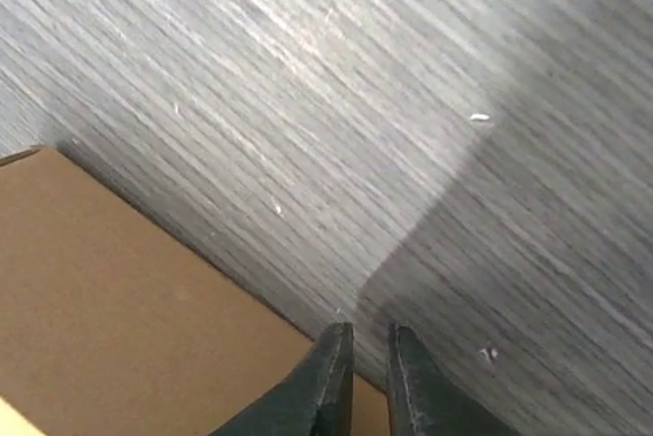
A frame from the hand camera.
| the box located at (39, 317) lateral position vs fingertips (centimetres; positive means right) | -7.3 |
